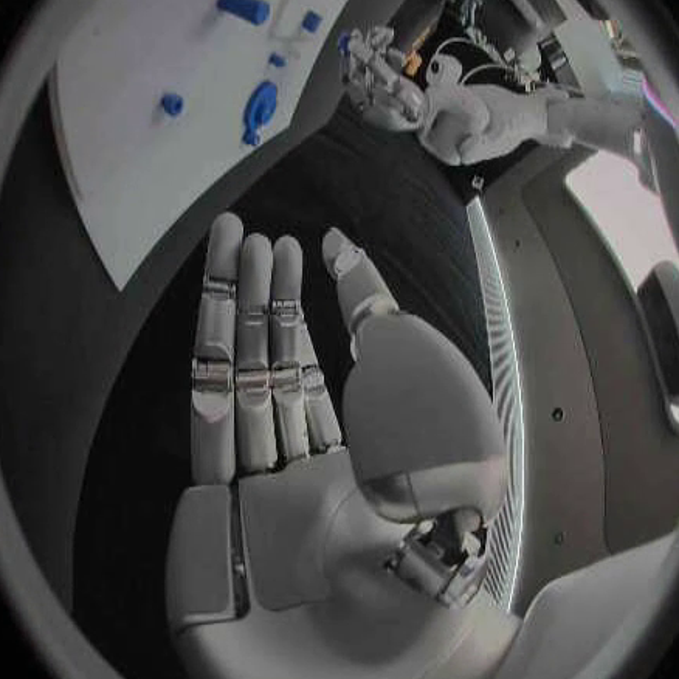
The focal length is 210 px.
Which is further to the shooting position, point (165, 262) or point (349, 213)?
point (349, 213)

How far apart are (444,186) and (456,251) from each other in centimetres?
103.2

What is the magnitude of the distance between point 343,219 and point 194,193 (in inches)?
33.89

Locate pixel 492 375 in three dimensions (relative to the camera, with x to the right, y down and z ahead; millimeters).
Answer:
(1168, 234, 1323)

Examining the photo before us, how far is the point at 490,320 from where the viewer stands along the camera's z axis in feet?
5.122

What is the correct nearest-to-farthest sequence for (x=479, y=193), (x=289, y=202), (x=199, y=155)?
(x=199, y=155)
(x=289, y=202)
(x=479, y=193)

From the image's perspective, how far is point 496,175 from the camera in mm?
1938

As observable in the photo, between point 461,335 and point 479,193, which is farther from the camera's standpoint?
point 479,193

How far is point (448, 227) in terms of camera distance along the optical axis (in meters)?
1.733

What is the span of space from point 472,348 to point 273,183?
148.0 cm

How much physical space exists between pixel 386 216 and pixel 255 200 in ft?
2.631

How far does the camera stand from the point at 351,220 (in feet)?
3.240

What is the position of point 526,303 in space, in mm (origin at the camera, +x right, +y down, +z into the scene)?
(1676, -247, 1391)

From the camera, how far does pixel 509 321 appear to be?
58.33 inches

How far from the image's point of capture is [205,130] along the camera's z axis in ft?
0.483

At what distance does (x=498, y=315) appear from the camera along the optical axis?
1.539 m

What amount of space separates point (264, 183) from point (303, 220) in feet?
0.741

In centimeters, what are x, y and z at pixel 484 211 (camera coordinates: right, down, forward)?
(188.5, -132.1, 209.1)

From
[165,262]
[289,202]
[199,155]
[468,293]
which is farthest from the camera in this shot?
[468,293]

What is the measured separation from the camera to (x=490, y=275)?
1775 mm

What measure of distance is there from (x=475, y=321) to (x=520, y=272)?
77.8cm

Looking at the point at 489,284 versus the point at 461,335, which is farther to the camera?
the point at 489,284

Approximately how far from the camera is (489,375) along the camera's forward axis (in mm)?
1351
